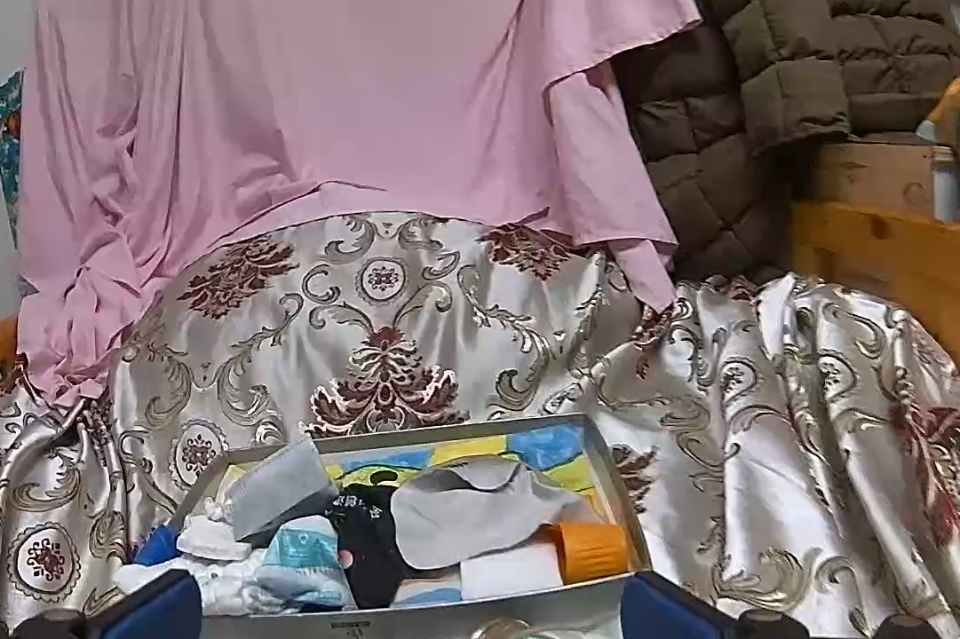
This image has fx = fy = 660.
1. To slide the grey face mask toward the centre of the photo, which side of it should you push on, right or left?
1: right
2: left
2: left
2. Pushing the grey face mask leftward: does that bring it nearer the image centre?
1: yes
2: no
2: no
